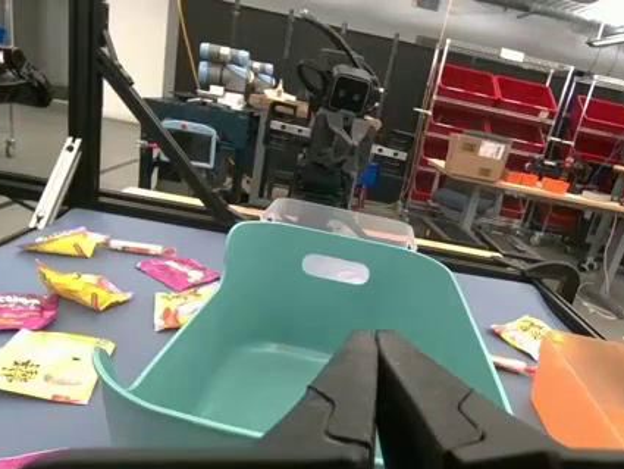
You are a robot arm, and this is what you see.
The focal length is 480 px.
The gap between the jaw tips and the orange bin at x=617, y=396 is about 44.6 cm.
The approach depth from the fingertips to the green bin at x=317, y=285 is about 29.8 cm.
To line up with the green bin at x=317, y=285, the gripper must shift left.
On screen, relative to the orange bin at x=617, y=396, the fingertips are higher.
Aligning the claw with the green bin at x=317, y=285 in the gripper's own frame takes 2.4 cm to the left and 11.0 cm down.
